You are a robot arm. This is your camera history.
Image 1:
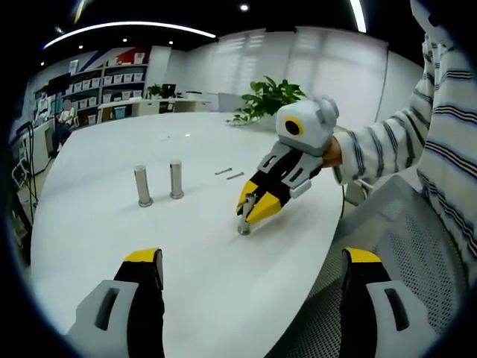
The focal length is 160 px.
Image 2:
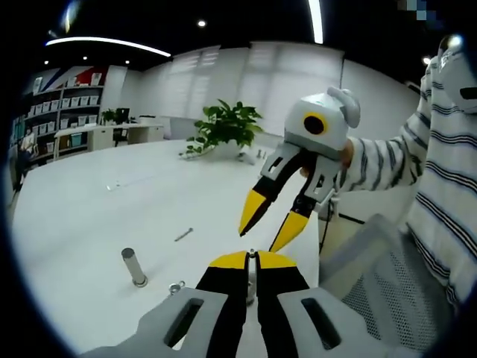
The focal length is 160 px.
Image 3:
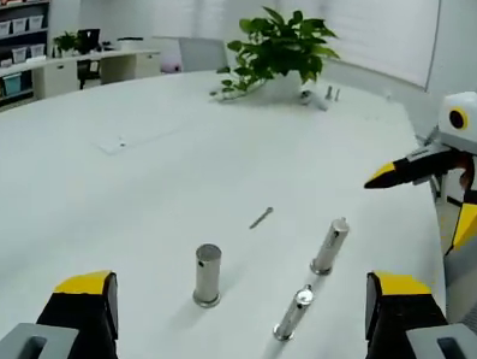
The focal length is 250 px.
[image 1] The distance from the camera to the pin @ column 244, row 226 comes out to 8.5 in.
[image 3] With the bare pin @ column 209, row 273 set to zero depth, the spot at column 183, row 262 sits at 2.5 in.
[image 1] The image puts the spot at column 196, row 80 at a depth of 151.7 in.
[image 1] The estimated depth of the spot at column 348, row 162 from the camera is 8.9 in.
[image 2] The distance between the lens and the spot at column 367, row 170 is 8.1 in.
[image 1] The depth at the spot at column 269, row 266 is 7.1 in.
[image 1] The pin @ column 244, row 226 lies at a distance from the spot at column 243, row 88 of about 135.5 in.
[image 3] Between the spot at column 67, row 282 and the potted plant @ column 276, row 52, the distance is 35.9 in.
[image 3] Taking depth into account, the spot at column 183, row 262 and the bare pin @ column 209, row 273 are 2.9 in apart.
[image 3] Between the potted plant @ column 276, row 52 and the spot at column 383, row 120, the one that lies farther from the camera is the spot at column 383, row 120.
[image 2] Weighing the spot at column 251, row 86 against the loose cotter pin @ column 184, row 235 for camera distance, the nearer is the loose cotter pin @ column 184, row 235.
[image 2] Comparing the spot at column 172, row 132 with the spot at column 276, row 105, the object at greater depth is the spot at column 276, row 105.
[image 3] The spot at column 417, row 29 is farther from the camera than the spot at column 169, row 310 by 55.2 in.
